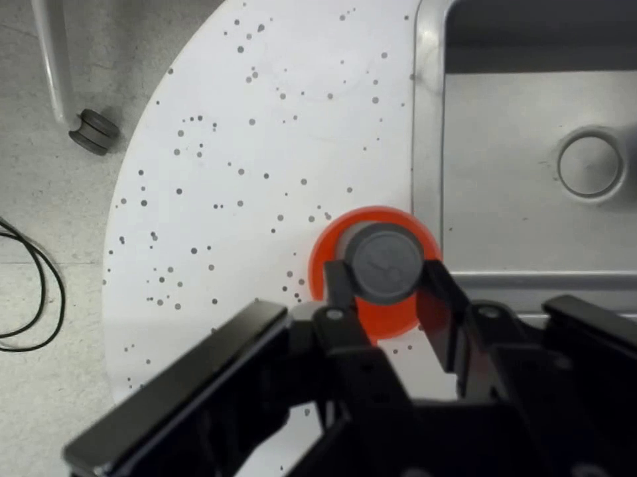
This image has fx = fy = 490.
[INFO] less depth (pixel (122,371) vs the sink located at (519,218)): pixel (122,371)
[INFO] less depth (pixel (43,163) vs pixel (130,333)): pixel (130,333)
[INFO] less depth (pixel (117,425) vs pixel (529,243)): pixel (117,425)
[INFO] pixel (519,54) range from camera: 306 millimeters
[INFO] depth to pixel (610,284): 314 millimeters
